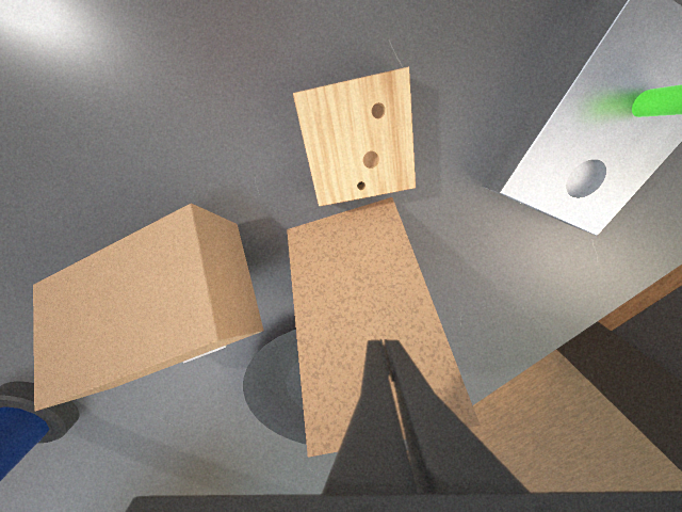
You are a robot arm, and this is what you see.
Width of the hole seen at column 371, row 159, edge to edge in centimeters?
1.1 centimeters.
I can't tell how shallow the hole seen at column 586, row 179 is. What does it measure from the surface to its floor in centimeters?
0.7 centimeters.
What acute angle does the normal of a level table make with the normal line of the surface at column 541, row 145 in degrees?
0°.
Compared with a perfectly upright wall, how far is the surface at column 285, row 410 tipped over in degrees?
72°.
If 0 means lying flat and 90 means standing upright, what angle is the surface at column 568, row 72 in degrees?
90°.
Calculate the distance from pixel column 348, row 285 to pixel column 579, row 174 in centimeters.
17.8 centimeters.
